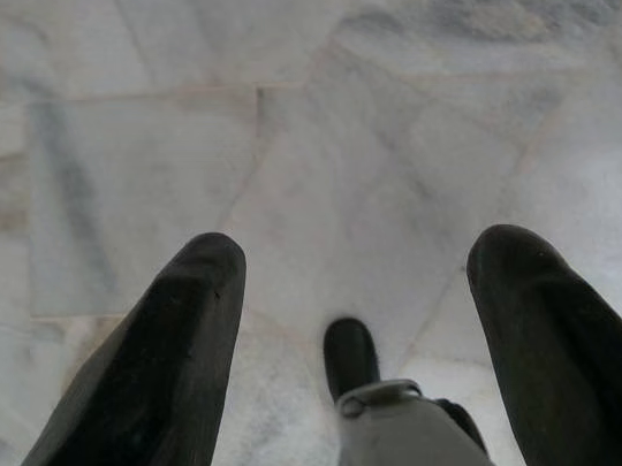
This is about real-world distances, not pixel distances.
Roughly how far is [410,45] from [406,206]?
227 mm

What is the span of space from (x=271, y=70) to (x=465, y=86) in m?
0.27

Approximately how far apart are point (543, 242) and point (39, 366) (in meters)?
0.74

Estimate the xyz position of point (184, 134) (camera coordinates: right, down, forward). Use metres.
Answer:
(-0.177, -0.139, 0.660)

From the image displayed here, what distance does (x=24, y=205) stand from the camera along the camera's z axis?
674 mm

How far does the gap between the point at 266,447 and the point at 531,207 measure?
19.06 inches

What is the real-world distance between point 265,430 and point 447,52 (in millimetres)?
577

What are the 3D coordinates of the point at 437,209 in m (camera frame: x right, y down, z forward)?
(0.172, -0.031, 0.630)

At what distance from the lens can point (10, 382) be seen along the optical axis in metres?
0.67

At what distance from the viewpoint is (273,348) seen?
0.64 meters

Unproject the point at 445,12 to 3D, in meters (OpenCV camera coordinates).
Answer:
(0.188, -0.310, 0.640)

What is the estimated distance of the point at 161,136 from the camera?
66.3cm

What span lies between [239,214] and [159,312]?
588mm

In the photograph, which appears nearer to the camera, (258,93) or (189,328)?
(189,328)

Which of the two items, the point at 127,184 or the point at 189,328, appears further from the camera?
the point at 127,184

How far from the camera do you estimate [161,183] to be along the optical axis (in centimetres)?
66.0

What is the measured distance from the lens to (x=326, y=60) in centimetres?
64.9

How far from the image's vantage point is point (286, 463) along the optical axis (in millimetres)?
627

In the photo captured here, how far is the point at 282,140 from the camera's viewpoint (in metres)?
0.65

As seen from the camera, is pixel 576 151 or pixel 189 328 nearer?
pixel 189 328

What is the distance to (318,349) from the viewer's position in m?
0.63
